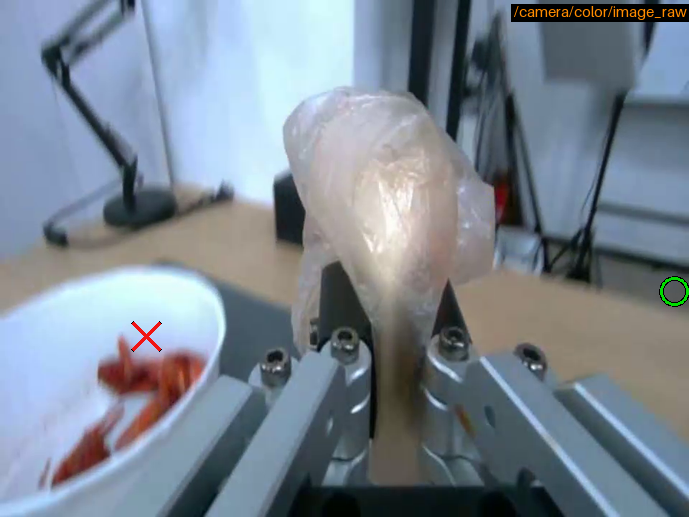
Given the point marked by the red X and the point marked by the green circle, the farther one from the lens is the point marked by the green circle.
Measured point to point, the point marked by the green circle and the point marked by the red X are two hundred ninety centimetres apart.
